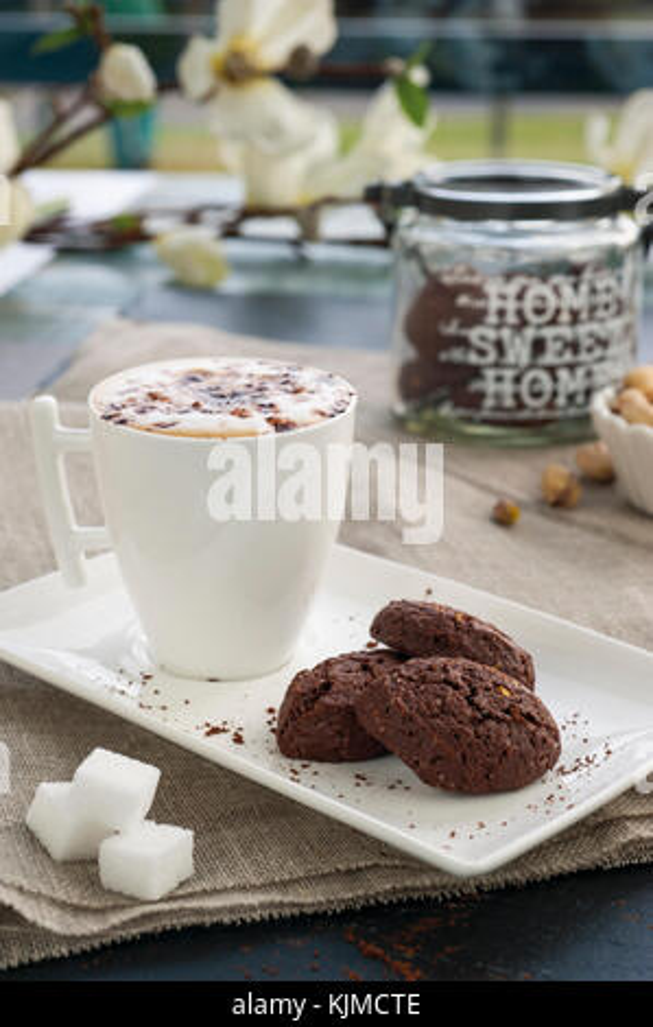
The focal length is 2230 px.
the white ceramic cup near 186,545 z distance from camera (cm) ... 70.8
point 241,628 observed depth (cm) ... 72.8
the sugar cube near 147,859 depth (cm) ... 62.1
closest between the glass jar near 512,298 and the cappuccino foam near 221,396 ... cappuccino foam
